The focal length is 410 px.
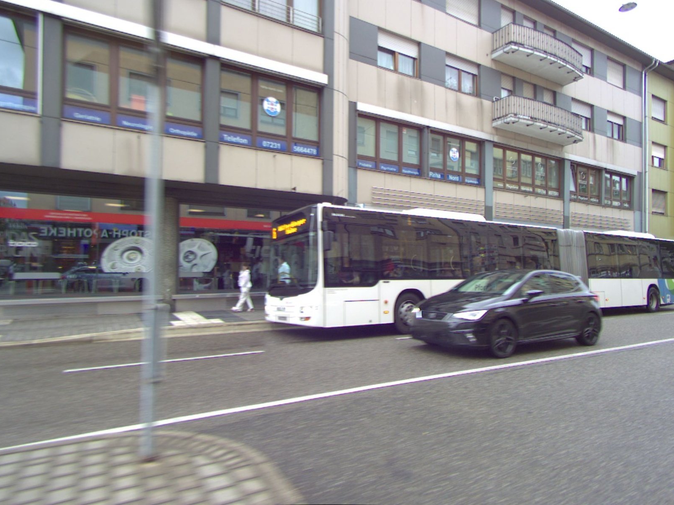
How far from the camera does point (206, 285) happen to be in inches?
599

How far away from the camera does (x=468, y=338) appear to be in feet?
23.2

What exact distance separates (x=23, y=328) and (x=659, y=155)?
115 ft

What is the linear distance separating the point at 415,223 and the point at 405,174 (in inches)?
259

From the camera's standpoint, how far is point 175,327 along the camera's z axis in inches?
382

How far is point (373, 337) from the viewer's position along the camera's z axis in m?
9.30

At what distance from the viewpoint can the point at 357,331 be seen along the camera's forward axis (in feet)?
33.3

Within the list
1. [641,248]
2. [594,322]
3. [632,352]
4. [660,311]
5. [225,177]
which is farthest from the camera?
[641,248]

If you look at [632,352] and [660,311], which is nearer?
[632,352]

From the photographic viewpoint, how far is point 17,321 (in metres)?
9.93

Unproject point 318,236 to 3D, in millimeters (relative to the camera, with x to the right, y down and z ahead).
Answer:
(-378, -306, 8435)

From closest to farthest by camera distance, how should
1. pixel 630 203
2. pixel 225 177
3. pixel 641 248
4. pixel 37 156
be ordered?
1. pixel 37 156
2. pixel 225 177
3. pixel 641 248
4. pixel 630 203

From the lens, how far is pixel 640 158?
26.0m

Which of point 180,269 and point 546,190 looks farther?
point 546,190

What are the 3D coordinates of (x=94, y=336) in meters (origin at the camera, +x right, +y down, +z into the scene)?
(-5.13, 1.71, 8.68)

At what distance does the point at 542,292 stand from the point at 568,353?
1.22m

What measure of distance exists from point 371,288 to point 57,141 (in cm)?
775

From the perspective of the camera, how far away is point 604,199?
27.6m

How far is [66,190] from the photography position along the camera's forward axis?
10316 millimetres

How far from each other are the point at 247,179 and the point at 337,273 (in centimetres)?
411

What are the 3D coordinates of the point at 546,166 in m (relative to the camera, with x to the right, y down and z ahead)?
(11.25, -4.45, 22.46)

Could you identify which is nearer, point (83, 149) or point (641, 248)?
point (83, 149)

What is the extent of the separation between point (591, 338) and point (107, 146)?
11401 millimetres
